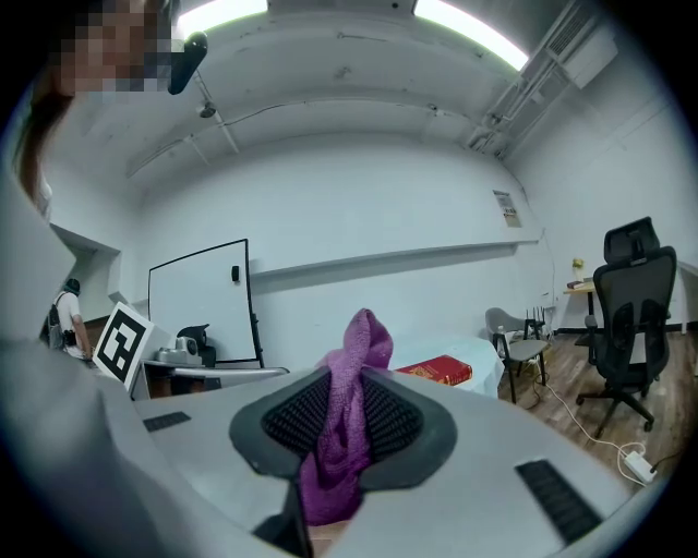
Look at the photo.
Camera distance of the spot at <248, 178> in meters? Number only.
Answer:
1.32
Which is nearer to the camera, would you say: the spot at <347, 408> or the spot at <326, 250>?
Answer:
spot at <347, 408>
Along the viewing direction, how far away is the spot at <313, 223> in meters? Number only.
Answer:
1.30
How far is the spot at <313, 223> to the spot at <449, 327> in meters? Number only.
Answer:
1.57
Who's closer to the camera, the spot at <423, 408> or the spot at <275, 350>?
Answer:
spot at <423, 408>
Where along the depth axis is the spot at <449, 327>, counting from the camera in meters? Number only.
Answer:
1.41
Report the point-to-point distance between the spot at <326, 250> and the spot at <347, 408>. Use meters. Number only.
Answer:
1.25
